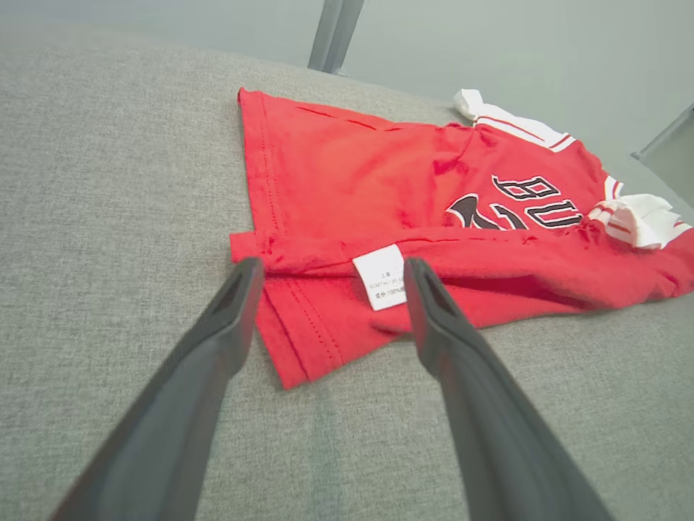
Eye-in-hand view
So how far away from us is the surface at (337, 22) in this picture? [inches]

24.0 inches

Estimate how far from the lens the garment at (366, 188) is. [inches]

9.8 inches

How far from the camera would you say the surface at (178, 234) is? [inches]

7.0 inches

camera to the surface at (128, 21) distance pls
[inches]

20.4 inches

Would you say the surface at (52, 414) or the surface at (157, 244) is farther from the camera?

the surface at (157, 244)

